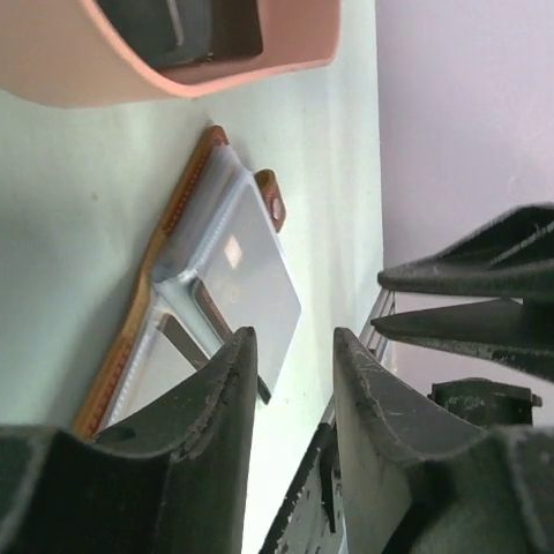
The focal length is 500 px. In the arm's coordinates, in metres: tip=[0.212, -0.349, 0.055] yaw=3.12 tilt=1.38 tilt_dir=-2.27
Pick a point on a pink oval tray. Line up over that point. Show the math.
Pink oval tray: pixel (43, 46)
Going straight down, the gripper lands at: (184, 334)
Gap right in the image ≈ -0.071 m
Gap up in the image ≈ 0.060 m
Image right, in the arm's axes = (cos(yaw), sin(yaw)) = (cos(3.12), sin(3.12)) = (-1.000, 0.022)
Image up, in the arm's axes = (-sin(yaw), cos(yaw)) = (-0.022, -1.000)
Move = gap right · image right + gap up · image up = -0.071 · (-1.000, 0.022) + 0.060 · (-0.022, -1.000) = (0.070, -0.062) m
Goal = tip + move = (0.212, -0.349) + (0.070, -0.062) = (0.282, -0.411) m
Distance to move = √(0.070² + (-0.062)²) = 0.094 m
Lined up before the move (within 0.02 m)? 0.094 ≥ 0.02, so no
